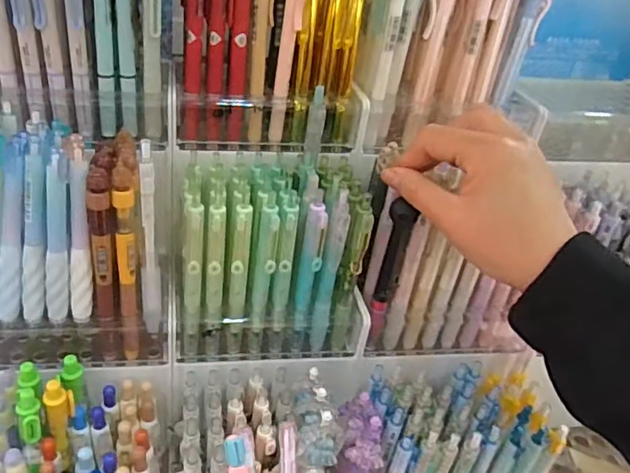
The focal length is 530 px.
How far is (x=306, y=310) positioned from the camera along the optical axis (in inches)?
15.41

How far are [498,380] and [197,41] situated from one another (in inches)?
13.27

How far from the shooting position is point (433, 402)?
0.404 metres

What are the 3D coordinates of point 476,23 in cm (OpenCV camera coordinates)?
(11.1, -14.9, 38.4)

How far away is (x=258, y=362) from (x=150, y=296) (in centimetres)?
9.6

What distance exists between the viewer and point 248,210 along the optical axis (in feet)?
1.081

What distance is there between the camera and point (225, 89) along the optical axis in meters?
0.369

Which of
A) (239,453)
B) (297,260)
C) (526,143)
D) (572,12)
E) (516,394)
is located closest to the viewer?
(239,453)

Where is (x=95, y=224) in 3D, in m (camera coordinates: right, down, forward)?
(-0.136, -0.008, 0.313)

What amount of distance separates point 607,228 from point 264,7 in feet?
0.929

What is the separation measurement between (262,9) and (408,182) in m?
0.149

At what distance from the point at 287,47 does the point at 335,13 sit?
0.127 feet

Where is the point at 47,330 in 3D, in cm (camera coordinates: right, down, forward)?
(-18.5, 6.5, 34.8)

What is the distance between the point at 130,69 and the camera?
34.8cm

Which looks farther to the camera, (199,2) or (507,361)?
(507,361)

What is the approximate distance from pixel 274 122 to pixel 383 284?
143 millimetres

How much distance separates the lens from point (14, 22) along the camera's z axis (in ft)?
1.006

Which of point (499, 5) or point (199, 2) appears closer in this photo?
point (199, 2)

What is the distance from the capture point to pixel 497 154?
1.001ft

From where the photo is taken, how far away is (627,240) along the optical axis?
1.372 ft

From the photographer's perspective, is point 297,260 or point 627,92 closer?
point 297,260

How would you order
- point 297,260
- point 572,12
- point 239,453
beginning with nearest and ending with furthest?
point 239,453 → point 297,260 → point 572,12

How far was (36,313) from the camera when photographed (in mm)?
338
